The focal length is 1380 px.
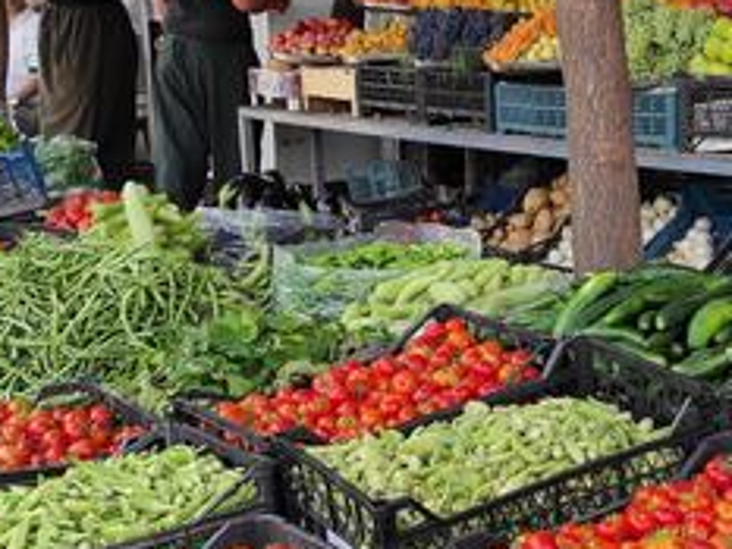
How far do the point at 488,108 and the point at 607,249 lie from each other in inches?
92.4

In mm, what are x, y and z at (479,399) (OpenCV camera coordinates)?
(276, 305, 3353)

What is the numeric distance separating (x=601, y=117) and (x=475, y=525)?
63.1 inches

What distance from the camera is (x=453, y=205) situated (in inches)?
288

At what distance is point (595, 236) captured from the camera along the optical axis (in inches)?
161

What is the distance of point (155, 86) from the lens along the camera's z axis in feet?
28.6

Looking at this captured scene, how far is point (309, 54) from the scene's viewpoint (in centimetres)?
754

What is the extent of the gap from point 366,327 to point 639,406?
127 centimetres

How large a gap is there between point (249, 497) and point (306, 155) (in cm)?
569

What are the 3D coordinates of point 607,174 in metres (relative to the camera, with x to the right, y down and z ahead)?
(0.71, -0.29, 3.97)

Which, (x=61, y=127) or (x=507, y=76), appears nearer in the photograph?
(x=507, y=76)

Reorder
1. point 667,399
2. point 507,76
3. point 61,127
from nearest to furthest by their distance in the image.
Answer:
point 667,399
point 507,76
point 61,127

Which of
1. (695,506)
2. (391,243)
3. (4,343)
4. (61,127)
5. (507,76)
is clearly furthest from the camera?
(61,127)

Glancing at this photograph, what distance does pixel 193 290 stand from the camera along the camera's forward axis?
4220mm

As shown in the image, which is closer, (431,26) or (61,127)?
(431,26)

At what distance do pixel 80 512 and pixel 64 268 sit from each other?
1469 millimetres

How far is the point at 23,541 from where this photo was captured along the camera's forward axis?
113 inches

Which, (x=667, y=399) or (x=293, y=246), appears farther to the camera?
(x=293, y=246)

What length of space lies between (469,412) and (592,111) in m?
1.11

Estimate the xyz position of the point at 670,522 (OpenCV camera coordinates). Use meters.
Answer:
(0.57, 0.47, 2.55)

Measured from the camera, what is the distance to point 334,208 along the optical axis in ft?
21.8

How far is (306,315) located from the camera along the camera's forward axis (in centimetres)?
470

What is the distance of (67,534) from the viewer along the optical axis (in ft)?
9.33
